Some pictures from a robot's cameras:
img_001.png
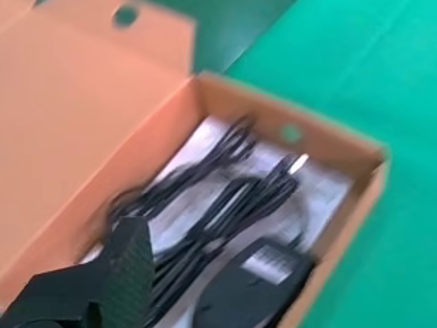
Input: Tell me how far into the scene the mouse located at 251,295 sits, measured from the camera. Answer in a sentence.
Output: In this image, the depth of the mouse located at 251,295 is roughly 392 millimeters.
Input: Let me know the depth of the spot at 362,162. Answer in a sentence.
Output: As far as I can tell, the spot at 362,162 is 440 millimeters from the camera.
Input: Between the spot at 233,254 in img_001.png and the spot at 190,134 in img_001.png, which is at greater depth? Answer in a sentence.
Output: Between the spot at 233,254 in img_001.png and the spot at 190,134 in img_001.png, the object deeper in the scene is the spot at 190,134 in img_001.png.
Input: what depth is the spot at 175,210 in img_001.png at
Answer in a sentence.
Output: The z-distance from the camera to the spot at 175,210 in img_001.png is 458 millimeters.
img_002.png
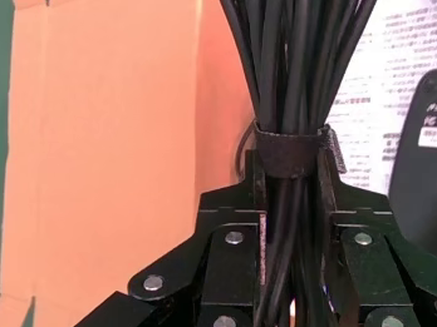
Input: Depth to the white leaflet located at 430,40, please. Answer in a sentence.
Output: The white leaflet located at 430,40 is at a depth of 246 millimeters.
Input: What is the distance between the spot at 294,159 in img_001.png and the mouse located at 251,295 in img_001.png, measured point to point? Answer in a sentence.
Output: The 3D distance between the spot at 294,159 in img_001.png and the mouse located at 251,295 in img_001.png comes to 122 millimeters.
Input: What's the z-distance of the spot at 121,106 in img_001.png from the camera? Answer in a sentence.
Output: Measured from the camera, the spot at 121,106 in img_001.png is 474 millimeters away.
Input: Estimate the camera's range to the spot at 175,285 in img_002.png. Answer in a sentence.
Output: The distance from the camera to the spot at 175,285 in img_002.png is 111 millimeters.
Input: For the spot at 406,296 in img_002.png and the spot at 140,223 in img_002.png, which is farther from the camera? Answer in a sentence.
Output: Comparing how far the spot at 406,296 in img_002.png and the spot at 140,223 in img_002.png are from the camera, the farther is the spot at 140,223 in img_002.png.
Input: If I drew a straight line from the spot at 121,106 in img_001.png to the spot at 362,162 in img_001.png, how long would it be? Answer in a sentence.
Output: The vector from the spot at 121,106 in img_001.png to the spot at 362,162 in img_001.png has a length of 182 millimeters.
